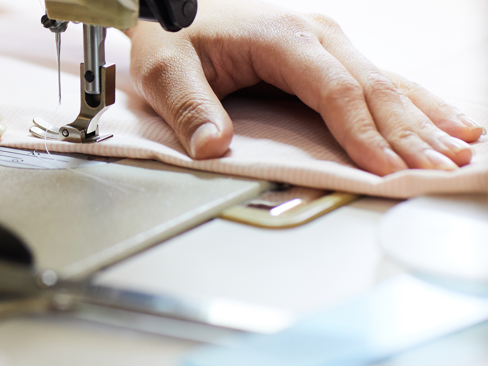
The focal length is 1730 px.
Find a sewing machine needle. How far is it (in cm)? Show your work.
Location: (59, 76)
Edges: (57, 31), (59, 105)
Span in the image = √((59 − 57)² + (105 − 31)²) = 74 px
Real span ≈ 3.3 cm
Distance from the camera = focal length × real span / span in the image = 1730 × 3.3 / 74 = 77.1 cm
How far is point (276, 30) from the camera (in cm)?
75.1
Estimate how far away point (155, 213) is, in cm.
63.5
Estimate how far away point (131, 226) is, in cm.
62.2
